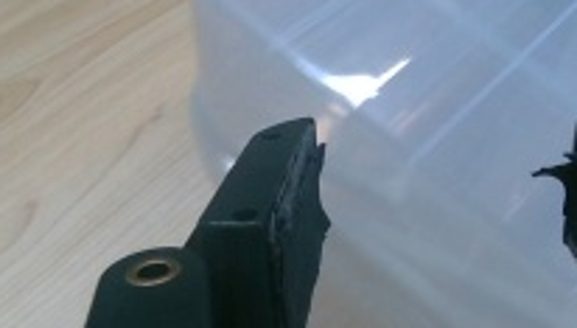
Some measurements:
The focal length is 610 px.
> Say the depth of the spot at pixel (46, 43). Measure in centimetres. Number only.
38.2
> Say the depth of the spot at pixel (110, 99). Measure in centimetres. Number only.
36.1
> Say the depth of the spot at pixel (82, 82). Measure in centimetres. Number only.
36.7
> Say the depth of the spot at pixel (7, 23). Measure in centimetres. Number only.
38.9
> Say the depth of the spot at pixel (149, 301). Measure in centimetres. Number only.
7.2
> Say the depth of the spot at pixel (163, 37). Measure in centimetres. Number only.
38.4
